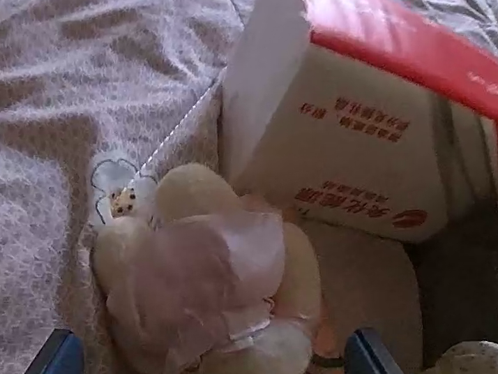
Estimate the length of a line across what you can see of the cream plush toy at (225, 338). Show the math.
Real span: about 5.8 cm
Endpoints: (134, 366), (320, 310)
Span in pixels = sqrt((320 - 134)^2 + (366 - 310)^2) = 194 px
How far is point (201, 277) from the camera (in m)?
0.11
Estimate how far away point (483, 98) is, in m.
0.13
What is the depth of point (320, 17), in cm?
12.0
